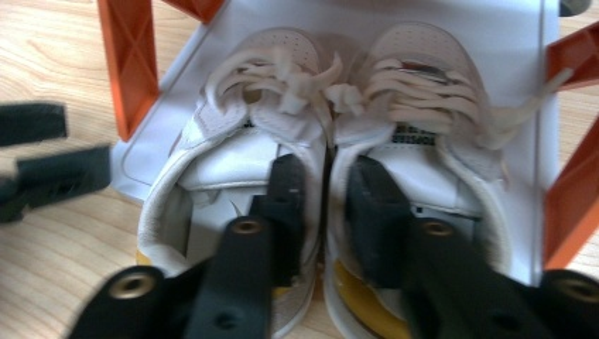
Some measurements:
[request] How far off is pixel <41, 117> from whoever took this picture, in cm? Digits only.
[reply] 17.4
[request] Measure pixel <23, 274> to pixel <579, 216>, straight line. (in cm) Digits only.
[reply] 27.2
[request] Between pixel <23, 274> and pixel <154, 301>, which is further from where the shot was taken?
[reply] pixel <23, 274>
[request] Quick sanity check: pixel <493, 222> more than 4 cm out from the camera? Return a boolean.
[reply] True
[request] How far is pixel <579, 216> from where the picture was taken, in cm? Digits only.
[reply] 12.3
[request] Please estimate how far pixel <228, 153> lies from pixel <493, 222>. (in cm) Digits only.
[reply] 9.1
[request] What's the distance from my viewpoint to pixel <228, 153>, in cm? Digits only.
[reply] 11.2
[request] What's the distance from my viewpoint to pixel <478, 226>, in cm? Digits only.
[reply] 10.0
